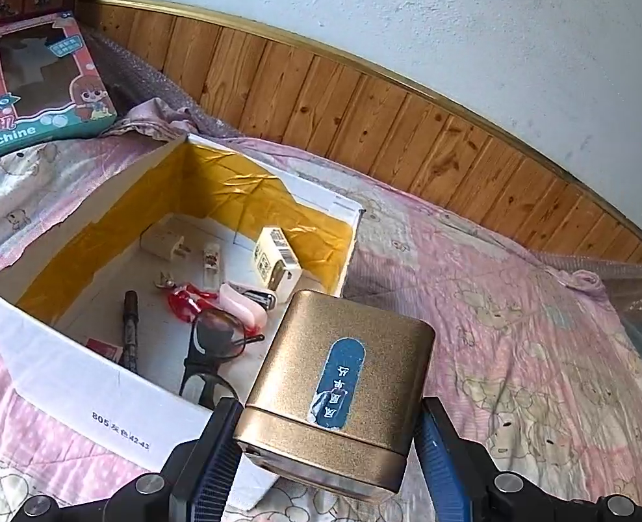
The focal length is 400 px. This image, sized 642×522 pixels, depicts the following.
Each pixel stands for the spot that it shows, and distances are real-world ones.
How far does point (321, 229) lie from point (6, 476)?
1.336 feet

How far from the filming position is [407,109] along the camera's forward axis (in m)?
0.712

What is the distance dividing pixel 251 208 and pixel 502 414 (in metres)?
0.403

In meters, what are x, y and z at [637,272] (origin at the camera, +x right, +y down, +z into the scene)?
(0.868, 0.006, 0.845)

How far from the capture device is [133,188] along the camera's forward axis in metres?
0.367

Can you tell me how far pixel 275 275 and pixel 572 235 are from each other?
2.547ft

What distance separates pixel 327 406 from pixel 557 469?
1.560ft

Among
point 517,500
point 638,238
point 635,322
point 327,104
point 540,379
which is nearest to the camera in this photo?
point 517,500

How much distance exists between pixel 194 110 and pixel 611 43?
85.4 cm

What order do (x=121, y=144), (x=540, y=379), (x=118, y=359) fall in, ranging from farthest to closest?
(x=121, y=144), (x=540, y=379), (x=118, y=359)

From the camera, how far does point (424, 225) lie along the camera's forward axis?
2.516ft

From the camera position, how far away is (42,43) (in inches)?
18.81

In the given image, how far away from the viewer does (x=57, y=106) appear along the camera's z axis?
469 millimetres

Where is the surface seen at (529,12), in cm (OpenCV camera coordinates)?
(38.2, -48.0, 56.9)

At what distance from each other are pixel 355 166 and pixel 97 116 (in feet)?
1.613

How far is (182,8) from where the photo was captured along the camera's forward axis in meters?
0.609

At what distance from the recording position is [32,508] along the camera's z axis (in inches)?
2.12

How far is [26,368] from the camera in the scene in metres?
0.219

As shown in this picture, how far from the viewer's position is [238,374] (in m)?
0.357

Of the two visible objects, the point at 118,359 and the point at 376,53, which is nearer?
the point at 118,359

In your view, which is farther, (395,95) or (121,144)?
(395,95)

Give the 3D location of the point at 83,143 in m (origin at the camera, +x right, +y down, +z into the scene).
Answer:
(-0.351, -0.183, 0.502)

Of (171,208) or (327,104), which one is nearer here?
(171,208)
